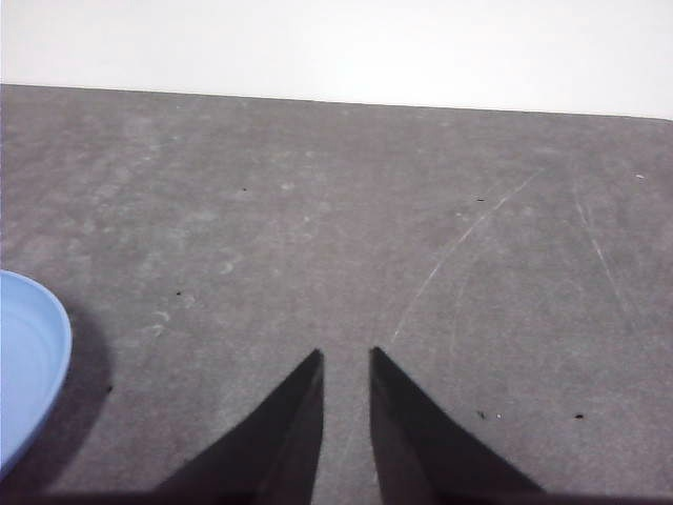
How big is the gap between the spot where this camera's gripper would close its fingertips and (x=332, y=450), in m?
0.126

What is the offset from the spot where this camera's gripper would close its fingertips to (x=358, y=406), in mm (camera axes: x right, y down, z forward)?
(6, 53, 129)

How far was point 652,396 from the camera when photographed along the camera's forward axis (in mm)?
270

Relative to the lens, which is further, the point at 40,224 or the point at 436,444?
the point at 40,224

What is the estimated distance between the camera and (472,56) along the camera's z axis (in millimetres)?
647

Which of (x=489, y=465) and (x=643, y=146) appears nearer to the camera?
(x=489, y=465)

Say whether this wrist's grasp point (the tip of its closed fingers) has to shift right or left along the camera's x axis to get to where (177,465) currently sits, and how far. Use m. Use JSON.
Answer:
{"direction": "left", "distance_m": 0.078}

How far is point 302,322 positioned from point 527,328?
147mm

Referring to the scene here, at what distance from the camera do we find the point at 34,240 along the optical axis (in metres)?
0.361

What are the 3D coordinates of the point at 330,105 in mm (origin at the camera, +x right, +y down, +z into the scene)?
(-21, -209, 684)

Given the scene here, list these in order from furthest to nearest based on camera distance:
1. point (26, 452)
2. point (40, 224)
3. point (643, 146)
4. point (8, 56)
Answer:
point (8, 56) → point (643, 146) → point (40, 224) → point (26, 452)

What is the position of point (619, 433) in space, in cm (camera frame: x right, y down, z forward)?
(14.3, 9.5, 24.8)

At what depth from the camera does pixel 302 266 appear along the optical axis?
0.354 meters

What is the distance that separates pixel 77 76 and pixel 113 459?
0.627 meters

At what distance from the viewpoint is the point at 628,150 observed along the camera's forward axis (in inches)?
23.57

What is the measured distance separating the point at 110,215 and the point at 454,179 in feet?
1.084

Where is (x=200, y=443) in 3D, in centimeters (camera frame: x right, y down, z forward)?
(-7.0, 9.3, 22.9)

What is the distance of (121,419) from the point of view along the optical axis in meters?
0.238

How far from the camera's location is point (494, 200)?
46.4cm

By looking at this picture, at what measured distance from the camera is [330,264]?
0.358 meters

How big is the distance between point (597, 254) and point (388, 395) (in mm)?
359

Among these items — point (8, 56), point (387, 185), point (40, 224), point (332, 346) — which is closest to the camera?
point (332, 346)

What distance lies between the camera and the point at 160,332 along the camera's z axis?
289mm

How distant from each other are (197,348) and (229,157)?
0.284 metres

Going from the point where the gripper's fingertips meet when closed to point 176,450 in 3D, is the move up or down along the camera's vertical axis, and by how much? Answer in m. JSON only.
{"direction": "down", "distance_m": 0.065}

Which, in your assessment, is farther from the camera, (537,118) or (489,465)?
(537,118)

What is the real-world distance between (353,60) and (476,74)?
0.563 ft
